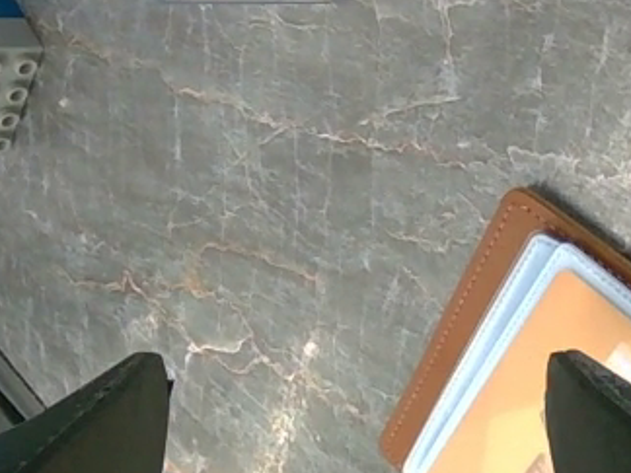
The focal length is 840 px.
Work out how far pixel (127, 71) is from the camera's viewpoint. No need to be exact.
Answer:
Approx. 333 millimetres
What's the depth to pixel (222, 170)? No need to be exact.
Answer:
Approx. 302 millimetres
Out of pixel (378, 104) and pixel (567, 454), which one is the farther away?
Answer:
Pixel (378, 104)
